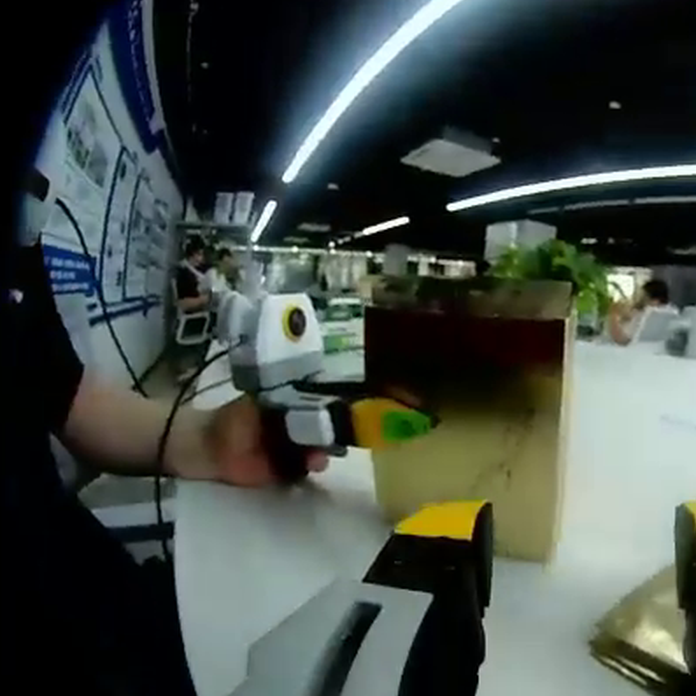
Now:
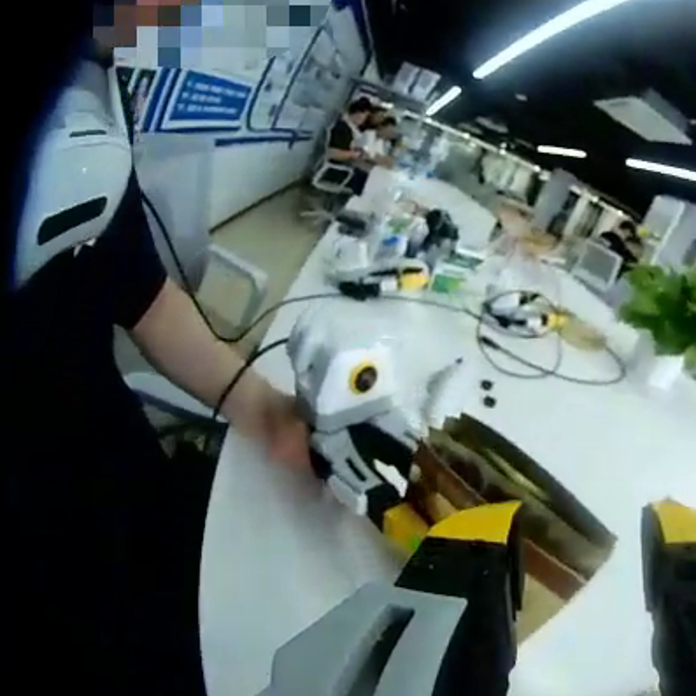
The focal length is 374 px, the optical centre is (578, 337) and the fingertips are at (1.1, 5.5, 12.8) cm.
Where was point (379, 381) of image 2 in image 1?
[308, 328]
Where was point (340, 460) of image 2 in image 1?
[293, 400]
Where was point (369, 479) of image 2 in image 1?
[324, 399]
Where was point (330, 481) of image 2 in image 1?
[287, 418]
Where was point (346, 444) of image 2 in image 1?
[293, 393]
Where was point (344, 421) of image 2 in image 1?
[286, 375]
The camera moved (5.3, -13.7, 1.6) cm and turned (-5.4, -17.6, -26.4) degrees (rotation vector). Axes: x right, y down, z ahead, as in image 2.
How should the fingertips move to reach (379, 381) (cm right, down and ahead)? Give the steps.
In image 1: (308, 328)
Lens distortion: too large to triangulate
Depth ≈ 25.5 cm
Right of the camera ≈ -15.2 cm
Down from the camera ≈ 3.3 cm
From the fingertips = (right, down, depth) − fingertips = (-15.2, 3.3, 25.5) − (1.1, 5.5, 12.8) = (-16.3, -2.2, 12.7) cm
Would the fingertips close on that exact spot? no
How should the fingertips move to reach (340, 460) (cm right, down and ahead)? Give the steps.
In image 1: (293, 400)
Lens distortion: too large to triangulate
Depth ≈ 21.6 cm
Right of the camera ≈ -17.0 cm
Down from the camera ≈ 8.7 cm
From the fingertips = (right, down, depth) − fingertips = (-17.0, 8.7, 21.6) − (1.1, 5.5, 12.8) = (-18.1, 3.2, 8.8) cm
Would the fingertips close on that exact spot? no
